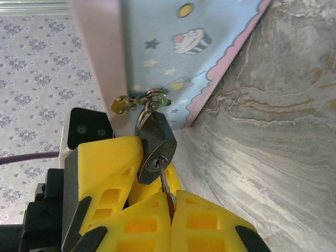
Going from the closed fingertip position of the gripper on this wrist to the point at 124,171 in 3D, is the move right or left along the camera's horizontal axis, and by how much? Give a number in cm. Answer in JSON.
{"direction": "left", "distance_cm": 2.4}

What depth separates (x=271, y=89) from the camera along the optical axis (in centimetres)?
9.5

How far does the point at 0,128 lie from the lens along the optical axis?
24.68 inches

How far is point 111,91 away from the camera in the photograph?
0.11 m

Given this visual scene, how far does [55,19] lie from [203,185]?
2.506ft

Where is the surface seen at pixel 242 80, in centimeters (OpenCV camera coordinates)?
(4.2, -2.5, 11.5)

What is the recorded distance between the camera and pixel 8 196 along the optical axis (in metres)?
0.62

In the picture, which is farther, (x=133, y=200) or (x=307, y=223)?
(x=133, y=200)

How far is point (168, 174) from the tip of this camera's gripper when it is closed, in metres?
0.03

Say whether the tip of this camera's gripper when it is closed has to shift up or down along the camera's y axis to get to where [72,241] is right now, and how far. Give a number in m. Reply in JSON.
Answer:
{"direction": "down", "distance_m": 0.027}

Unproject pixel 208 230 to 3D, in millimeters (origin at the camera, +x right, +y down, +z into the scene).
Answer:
(12, 31, 61)

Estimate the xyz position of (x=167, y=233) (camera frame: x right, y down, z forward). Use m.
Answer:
(0.000, 0.032, 0.061)

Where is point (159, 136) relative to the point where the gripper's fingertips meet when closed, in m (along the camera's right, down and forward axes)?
(-0.006, -0.030, 0.012)

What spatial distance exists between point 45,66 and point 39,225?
68.1 centimetres

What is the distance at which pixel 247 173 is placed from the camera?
125 mm

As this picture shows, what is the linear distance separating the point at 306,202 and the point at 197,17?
0.291 feet

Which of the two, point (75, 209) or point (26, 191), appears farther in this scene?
point (26, 191)

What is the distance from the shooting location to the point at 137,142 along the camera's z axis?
0.11 meters

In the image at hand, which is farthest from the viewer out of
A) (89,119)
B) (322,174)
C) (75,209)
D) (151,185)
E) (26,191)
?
(26,191)

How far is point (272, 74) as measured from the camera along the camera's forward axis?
0.09m

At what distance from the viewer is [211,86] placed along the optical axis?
0.452 ft

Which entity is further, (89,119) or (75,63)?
(75,63)

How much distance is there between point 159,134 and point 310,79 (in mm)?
69

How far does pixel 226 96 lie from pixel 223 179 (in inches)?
2.57

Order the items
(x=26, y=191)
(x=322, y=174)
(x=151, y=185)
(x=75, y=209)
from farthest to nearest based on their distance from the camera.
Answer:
(x=26, y=191) → (x=151, y=185) → (x=75, y=209) → (x=322, y=174)

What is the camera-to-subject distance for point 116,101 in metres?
0.12

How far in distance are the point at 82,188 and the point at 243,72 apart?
0.10 m
